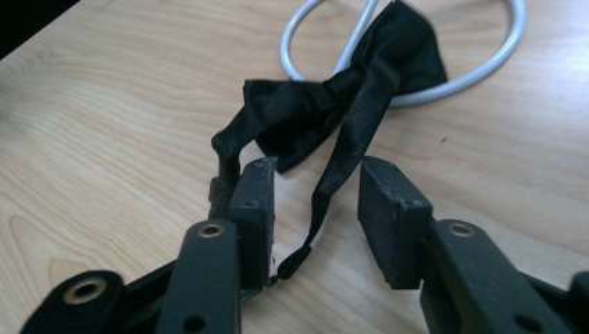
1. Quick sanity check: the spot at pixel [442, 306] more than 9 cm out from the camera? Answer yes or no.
no
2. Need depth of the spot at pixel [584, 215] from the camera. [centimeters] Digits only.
10.2
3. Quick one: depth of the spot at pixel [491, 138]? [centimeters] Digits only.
12.6
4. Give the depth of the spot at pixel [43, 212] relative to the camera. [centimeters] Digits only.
18.0
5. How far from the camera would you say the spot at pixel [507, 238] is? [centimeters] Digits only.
10.5
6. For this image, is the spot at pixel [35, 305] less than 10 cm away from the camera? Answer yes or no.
no
